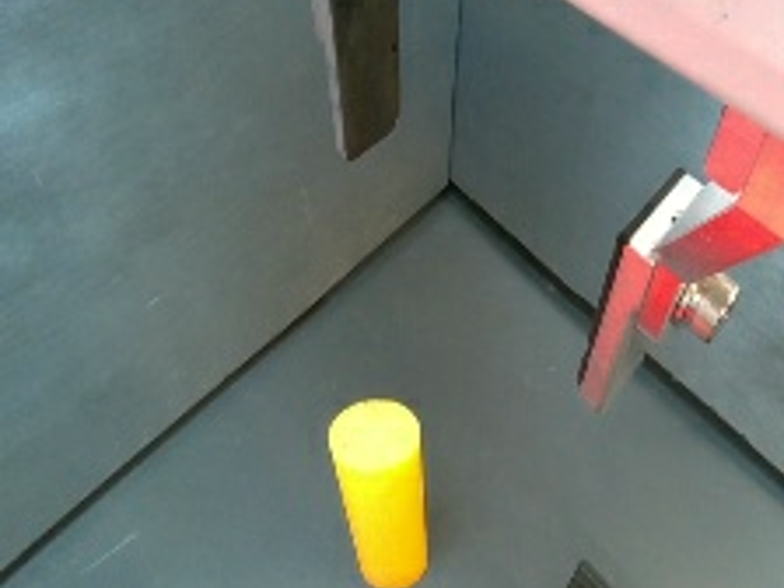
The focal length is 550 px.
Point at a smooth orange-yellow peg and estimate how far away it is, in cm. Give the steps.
Position in the image: (376, 442)
Opposite edges: (346, 499), (422, 491)
Apparent size = sqrt((422 - 346)**2 + (499 - 491)**2) = 76 px
Real size ~ 3.1 cm
Depth = focal length * real size / apparent size = 550 * 3.1 / 76 = 22.4 cm
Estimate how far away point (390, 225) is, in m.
0.385
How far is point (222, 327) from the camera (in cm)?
32.9
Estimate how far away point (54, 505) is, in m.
0.287
